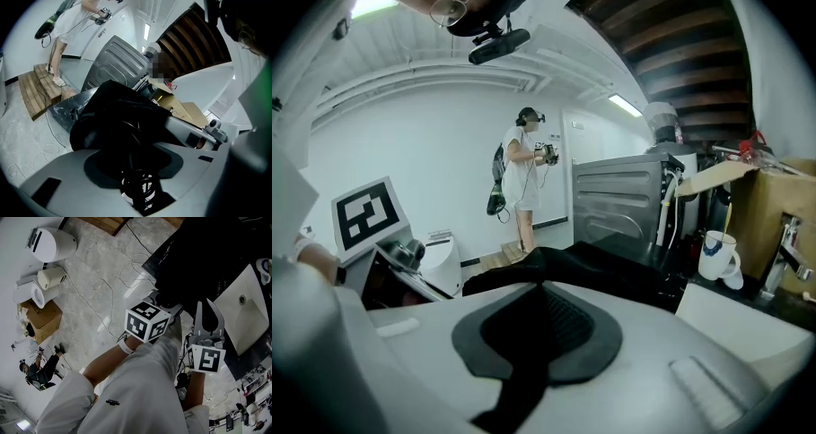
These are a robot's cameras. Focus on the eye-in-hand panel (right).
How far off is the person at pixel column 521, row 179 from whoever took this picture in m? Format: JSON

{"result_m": 1.23}

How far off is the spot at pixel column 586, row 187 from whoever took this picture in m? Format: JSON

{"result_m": 0.74}

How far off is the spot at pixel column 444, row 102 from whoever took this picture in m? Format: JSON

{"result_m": 1.21}

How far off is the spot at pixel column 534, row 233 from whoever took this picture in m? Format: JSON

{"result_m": 2.17}

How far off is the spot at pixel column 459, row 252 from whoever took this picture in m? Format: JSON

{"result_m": 1.68}

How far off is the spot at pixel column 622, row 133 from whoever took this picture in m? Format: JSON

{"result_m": 2.91}

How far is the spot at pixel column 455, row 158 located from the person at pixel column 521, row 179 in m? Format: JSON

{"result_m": 1.04}

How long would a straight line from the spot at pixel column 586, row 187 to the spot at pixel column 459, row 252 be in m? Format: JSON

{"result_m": 1.82}

